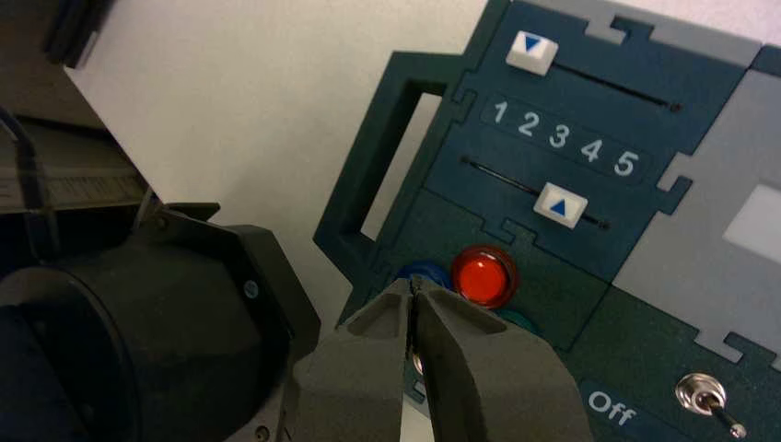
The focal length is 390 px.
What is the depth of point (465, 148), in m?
0.196
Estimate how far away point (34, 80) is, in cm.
110.9
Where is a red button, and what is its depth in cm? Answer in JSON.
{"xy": [483, 271], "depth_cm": 18.8}
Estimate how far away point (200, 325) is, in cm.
18.1
